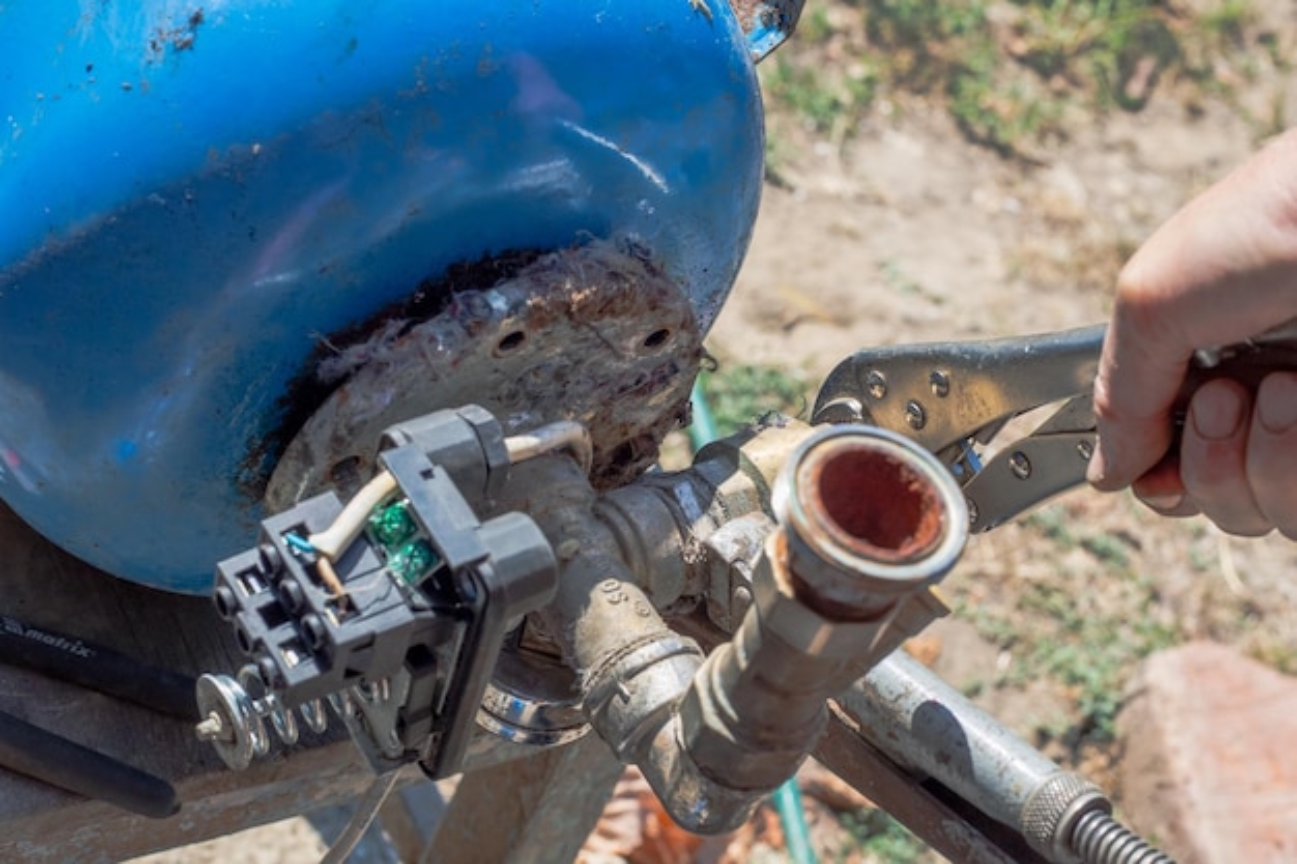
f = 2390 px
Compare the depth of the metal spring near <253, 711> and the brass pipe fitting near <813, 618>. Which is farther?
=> metal spring
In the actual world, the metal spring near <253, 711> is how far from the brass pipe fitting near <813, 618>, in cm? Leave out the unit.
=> 17
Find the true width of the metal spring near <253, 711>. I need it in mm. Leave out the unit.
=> 23
